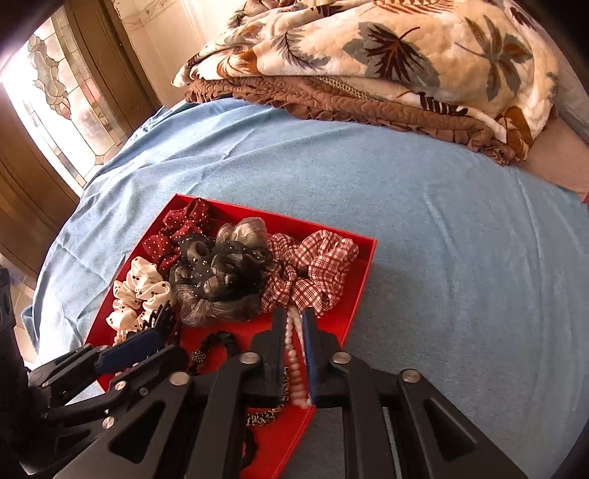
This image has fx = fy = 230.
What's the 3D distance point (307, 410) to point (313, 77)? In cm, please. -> 45.9
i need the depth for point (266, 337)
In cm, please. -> 9.1
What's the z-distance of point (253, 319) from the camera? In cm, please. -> 18.3
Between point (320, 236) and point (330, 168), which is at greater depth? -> point (330, 168)
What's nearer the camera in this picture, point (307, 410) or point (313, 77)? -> point (307, 410)
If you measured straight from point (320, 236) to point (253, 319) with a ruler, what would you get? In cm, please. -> 8.8
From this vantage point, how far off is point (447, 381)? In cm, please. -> 13.0
